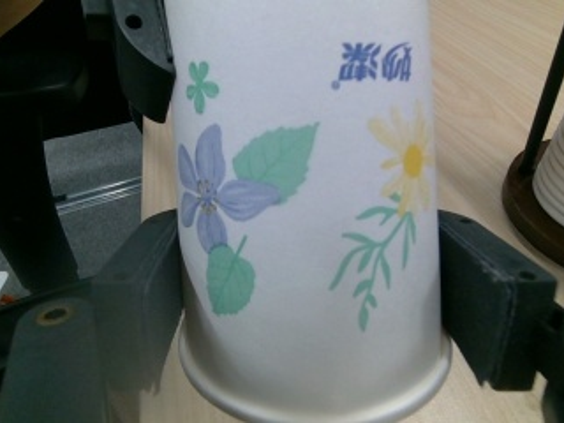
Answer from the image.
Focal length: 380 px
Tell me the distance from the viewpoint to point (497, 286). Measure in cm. about 6.2 cm
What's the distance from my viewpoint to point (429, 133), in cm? about 6.3 cm
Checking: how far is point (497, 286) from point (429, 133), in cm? about 2.7 cm
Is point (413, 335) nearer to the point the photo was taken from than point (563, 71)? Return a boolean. true
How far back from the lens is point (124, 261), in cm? about 6.6 cm
